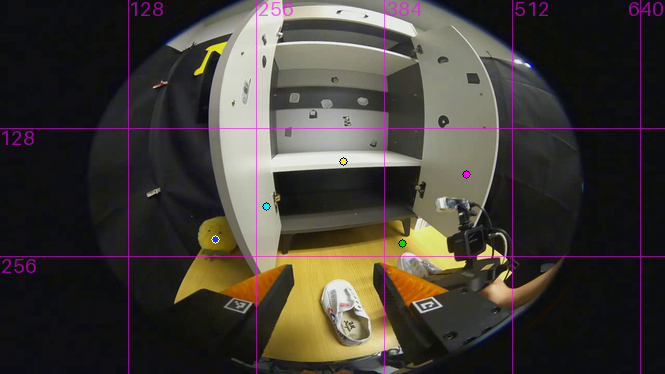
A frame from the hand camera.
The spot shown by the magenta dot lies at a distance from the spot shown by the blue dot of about 29.4 in.
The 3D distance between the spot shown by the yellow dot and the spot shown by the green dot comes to 15.5 in.
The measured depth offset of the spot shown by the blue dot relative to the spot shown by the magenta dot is 4.5 in.
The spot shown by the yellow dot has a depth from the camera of 18.0 in.
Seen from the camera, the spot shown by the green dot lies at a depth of 21.1 in.
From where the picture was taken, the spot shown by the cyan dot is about 13.0 in away.
